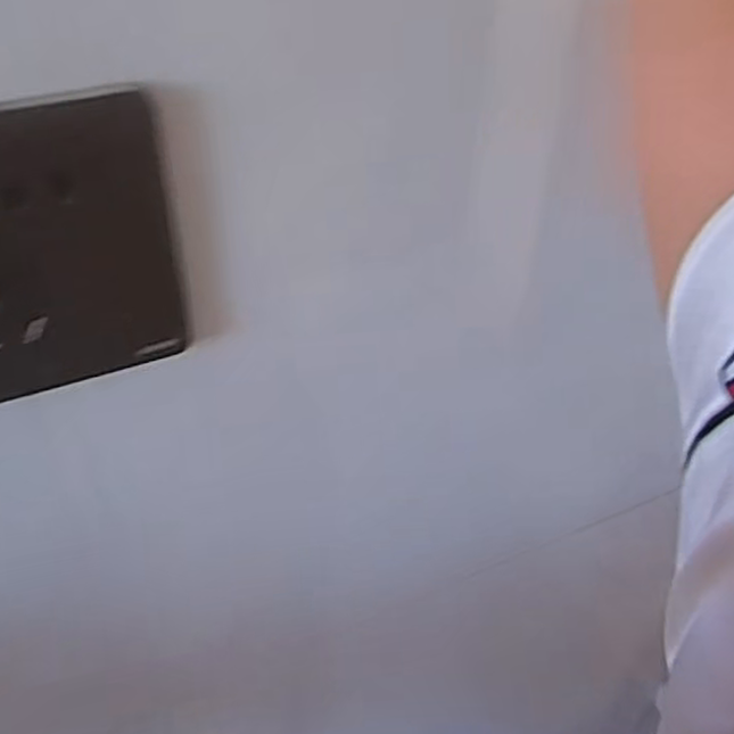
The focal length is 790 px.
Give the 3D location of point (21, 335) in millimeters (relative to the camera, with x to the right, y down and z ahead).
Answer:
(-104, -9, 235)

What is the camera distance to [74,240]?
229 millimetres

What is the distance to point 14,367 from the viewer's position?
0.240m

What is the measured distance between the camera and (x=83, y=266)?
23.5cm

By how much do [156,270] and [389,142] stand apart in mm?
587

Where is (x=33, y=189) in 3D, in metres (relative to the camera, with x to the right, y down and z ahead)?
(-0.091, -0.048, 0.215)

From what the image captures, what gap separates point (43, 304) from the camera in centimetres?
23.4

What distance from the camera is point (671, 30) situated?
0.520ft

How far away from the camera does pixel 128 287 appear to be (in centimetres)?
24.6

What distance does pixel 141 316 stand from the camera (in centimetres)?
25.4

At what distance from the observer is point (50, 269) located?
0.229m

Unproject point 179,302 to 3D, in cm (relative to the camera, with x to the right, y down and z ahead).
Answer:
(-6.1, -2.1, 25.6)

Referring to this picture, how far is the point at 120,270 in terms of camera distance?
0.791ft
